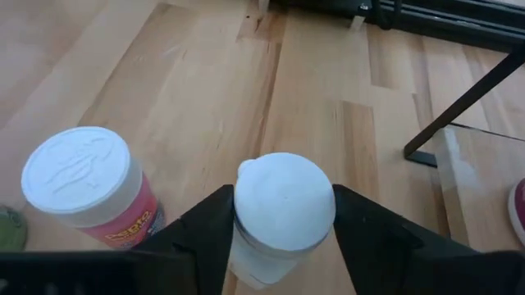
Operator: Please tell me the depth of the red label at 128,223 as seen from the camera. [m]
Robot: Roughly 0.120 metres from the viewpoint.
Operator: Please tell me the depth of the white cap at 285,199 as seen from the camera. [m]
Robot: Roughly 0.097 metres from the viewpoint.
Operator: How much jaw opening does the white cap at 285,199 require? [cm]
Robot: Best guess: 3.7 centimetres.
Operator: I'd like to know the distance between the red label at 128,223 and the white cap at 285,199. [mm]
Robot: ~74 millimetres
